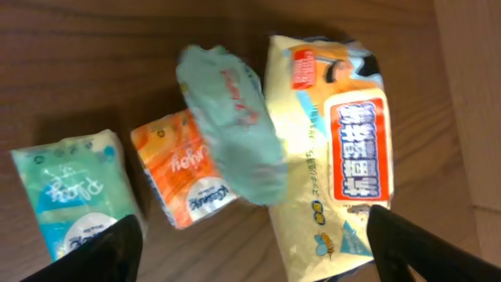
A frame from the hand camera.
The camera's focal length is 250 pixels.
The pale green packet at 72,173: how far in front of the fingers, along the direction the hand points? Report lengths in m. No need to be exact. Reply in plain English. Counting only the direction the gripper points, the pale green packet at 72,173 is ahead of the jaw tips by 0.05 metres.
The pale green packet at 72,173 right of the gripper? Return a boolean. false
